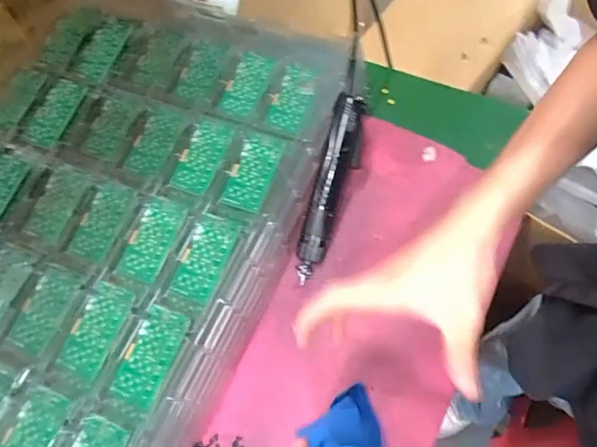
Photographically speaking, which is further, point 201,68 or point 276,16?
point 276,16

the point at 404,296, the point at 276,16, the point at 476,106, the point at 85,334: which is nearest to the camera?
the point at 404,296

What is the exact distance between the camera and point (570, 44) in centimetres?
96.0

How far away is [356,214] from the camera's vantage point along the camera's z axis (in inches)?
23.60

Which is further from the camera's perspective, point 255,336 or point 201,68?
point 201,68

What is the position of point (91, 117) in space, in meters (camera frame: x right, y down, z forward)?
(-0.268, -0.138, 0.658)

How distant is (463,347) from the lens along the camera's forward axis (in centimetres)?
31.5

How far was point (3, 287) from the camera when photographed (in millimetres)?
573

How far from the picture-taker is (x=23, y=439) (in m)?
0.491

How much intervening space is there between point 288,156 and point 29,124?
0.351 meters

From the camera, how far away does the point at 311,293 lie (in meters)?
0.575

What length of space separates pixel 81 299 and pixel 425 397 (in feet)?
1.252

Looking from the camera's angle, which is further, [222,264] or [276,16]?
[276,16]

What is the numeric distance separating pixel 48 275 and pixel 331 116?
0.365 meters

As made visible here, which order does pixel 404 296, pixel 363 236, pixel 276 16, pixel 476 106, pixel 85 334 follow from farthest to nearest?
pixel 276 16
pixel 476 106
pixel 363 236
pixel 85 334
pixel 404 296

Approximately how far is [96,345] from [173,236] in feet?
0.450

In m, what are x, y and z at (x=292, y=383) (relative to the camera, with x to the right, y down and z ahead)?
(-0.005, 0.174, 0.530)

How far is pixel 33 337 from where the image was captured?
539mm

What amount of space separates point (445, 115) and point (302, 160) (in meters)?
0.232

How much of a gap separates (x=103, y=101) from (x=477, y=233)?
52.3 centimetres

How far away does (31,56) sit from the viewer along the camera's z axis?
1.135 m

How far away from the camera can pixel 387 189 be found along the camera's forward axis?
610 millimetres

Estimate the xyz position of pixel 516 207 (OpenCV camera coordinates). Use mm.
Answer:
(158, -12, 342)
